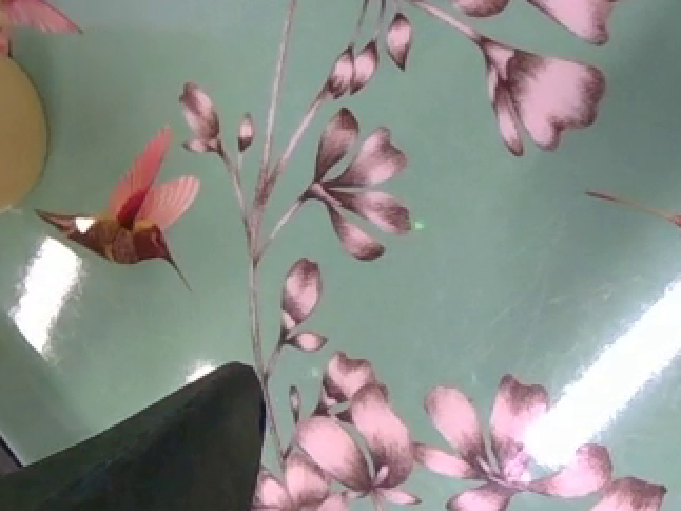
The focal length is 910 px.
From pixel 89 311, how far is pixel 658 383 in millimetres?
204

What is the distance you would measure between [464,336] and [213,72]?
11.5cm

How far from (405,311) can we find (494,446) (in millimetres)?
49

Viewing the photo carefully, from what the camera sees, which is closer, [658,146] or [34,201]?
[658,146]

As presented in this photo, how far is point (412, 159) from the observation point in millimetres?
269

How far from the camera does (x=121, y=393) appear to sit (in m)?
0.345

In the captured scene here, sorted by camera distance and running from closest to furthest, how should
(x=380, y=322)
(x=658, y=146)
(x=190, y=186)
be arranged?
(x=658, y=146) < (x=380, y=322) < (x=190, y=186)

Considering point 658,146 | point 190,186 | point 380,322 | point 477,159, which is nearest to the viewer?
point 658,146

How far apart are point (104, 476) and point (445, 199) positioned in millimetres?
180

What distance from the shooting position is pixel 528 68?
0.811ft

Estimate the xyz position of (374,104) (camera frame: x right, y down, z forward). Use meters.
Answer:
(0.011, -0.044, 0.273)

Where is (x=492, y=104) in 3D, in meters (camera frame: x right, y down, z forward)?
(0.043, -0.042, 0.254)

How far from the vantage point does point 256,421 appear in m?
0.152

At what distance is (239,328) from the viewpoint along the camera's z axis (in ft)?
1.025

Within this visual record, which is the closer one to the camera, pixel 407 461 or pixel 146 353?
pixel 407 461

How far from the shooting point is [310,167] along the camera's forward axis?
287 millimetres

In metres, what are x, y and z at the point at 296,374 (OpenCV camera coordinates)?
(-0.013, 0.039, 0.304)

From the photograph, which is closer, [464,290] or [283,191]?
[464,290]

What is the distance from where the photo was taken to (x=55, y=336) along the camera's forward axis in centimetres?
35.7

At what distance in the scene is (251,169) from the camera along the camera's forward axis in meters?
0.299

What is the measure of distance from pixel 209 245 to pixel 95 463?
0.211m

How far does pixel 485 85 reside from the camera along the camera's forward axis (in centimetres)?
25.4

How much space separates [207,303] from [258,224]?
0.035 metres
